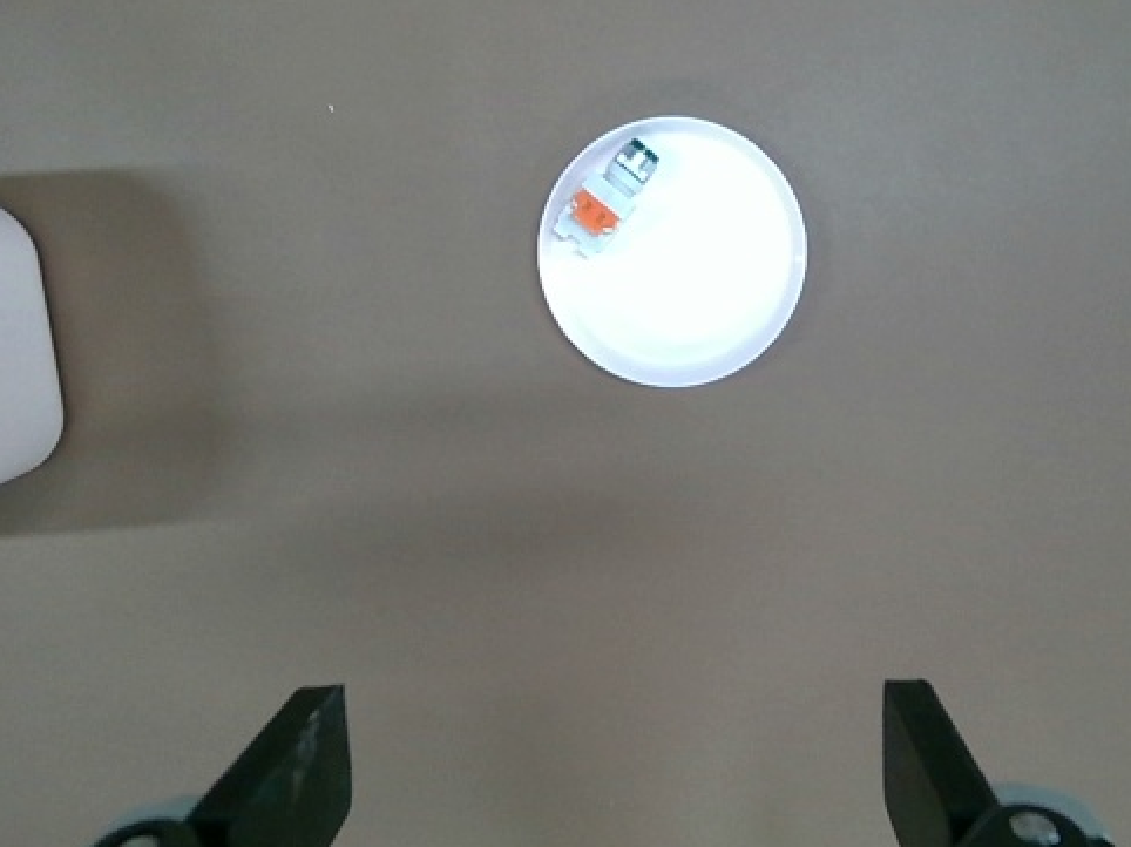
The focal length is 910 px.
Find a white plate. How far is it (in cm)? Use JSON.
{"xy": [705, 308], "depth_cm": 64.1}
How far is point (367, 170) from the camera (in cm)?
63.4
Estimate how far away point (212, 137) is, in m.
0.631
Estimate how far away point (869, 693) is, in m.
0.681
